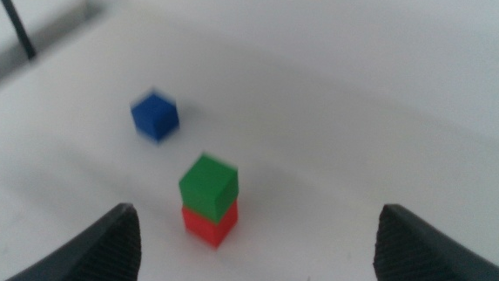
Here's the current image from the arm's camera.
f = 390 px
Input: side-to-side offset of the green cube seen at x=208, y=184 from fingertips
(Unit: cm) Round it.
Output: About 4 cm left, I think.
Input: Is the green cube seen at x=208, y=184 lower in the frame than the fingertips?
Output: No.
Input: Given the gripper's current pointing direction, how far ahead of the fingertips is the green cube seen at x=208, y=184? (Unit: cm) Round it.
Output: Around 29 cm forward.
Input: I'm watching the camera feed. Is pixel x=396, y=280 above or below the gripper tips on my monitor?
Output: Pixel x=396, y=280 appears below the gripper tips in the image.
